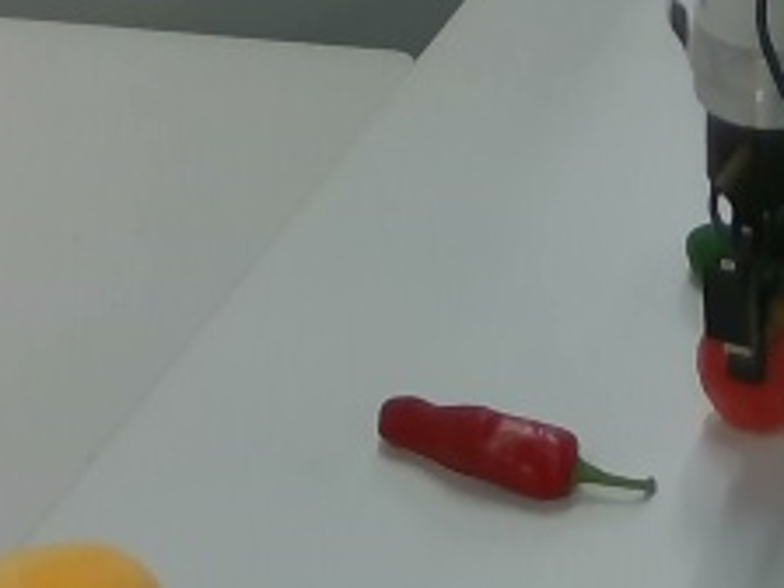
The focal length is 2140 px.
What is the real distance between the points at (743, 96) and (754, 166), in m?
0.048
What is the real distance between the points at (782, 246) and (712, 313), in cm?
5.4
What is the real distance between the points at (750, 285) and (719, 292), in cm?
1.9
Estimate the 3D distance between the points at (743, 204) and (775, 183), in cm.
2.3
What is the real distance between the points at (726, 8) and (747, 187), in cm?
10.8
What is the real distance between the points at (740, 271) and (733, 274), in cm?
0.4
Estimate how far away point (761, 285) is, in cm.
120.3
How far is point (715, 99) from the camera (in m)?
1.128
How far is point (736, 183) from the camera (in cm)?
116.2
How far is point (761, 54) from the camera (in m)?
1.090
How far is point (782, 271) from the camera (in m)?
1.197
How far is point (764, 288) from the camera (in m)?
1.203
